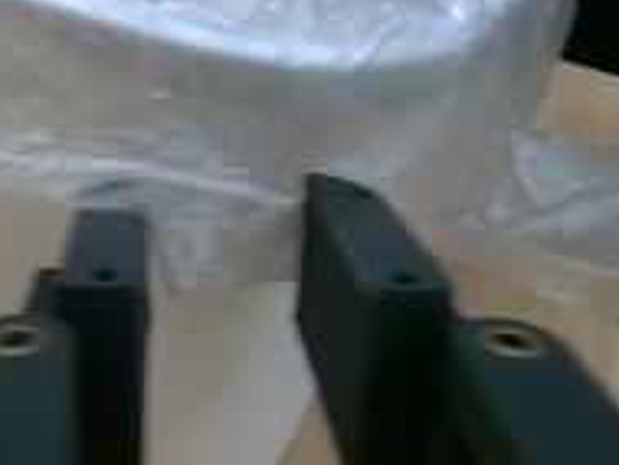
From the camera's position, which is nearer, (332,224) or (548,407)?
(548,407)

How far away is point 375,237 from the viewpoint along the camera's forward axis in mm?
91

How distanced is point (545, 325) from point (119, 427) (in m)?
0.256

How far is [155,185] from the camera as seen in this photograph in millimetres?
95

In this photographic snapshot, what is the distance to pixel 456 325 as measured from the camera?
8.3cm

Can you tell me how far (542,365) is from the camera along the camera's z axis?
0.252 ft

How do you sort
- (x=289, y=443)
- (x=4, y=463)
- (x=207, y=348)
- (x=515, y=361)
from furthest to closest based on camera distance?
1. (x=289, y=443)
2. (x=207, y=348)
3. (x=515, y=361)
4. (x=4, y=463)

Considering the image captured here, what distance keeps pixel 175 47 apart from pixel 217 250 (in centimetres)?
3.0

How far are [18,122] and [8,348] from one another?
0.126 feet

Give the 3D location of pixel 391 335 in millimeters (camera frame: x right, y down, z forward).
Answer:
(9, 12, 82)

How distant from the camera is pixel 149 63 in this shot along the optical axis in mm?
86

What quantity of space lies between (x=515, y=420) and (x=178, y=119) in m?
0.053

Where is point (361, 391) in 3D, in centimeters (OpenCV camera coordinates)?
(0.6, 1.8, 8.4)

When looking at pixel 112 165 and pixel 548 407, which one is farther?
pixel 112 165

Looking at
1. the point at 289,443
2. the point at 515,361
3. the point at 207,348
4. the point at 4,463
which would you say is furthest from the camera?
the point at 289,443

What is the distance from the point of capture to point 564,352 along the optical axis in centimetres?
8.0

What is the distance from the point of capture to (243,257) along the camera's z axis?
10.2 centimetres

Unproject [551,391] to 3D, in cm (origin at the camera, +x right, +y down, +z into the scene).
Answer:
(2.3, 1.5, 7.2)

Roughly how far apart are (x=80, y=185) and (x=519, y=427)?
0.203 ft

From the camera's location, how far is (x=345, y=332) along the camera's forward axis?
87 millimetres

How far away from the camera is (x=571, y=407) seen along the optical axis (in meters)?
0.070

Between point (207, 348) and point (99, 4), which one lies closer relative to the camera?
point (99, 4)
